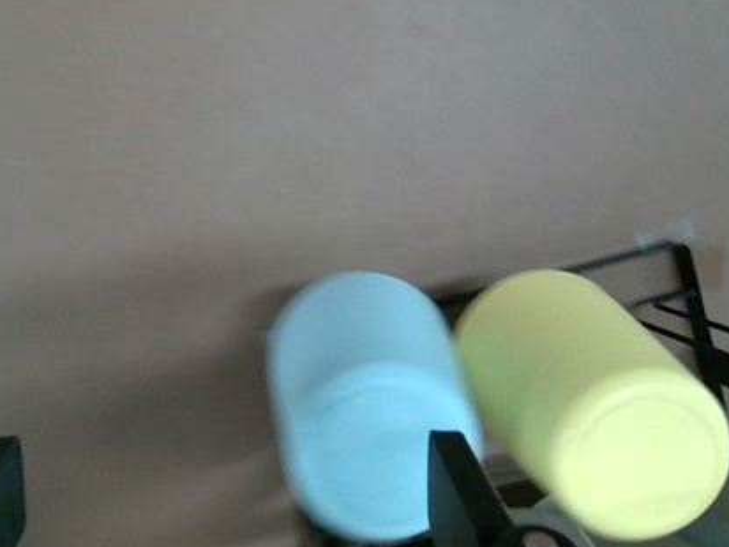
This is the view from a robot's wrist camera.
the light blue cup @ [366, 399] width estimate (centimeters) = 6.5
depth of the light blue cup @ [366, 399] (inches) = 8.4
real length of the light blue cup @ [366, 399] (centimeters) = 10.3
